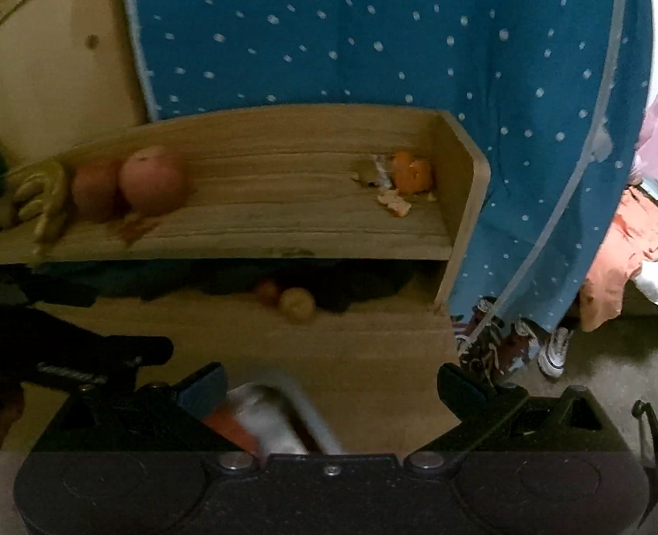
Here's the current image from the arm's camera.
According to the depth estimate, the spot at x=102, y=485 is 4 cm from the camera.
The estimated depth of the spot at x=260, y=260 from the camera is 28 cm.
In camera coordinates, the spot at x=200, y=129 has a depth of 28 cm.
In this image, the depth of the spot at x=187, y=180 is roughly 28 cm.
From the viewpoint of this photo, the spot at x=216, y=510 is 4 cm away.
